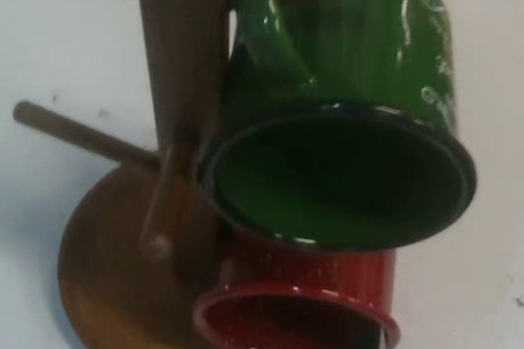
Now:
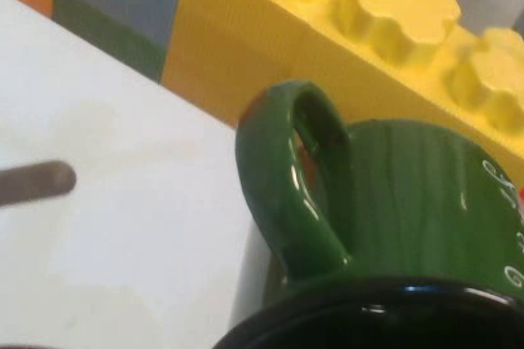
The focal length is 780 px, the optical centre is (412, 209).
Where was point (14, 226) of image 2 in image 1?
hidden
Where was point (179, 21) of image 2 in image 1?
out of view
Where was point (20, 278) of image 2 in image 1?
hidden
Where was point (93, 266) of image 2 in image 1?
hidden
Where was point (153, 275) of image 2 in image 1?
hidden
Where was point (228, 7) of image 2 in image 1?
out of view
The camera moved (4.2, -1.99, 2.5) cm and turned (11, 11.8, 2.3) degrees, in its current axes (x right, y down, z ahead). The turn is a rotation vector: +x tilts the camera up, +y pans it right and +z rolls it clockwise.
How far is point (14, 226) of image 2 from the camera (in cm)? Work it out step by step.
In image 1: hidden, so can't triangulate
Depth by eye ≈ 49.1 cm
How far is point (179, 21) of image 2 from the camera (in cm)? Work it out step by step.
In image 1: out of view, so can't triangulate
Depth by eye ≈ 89.6 cm
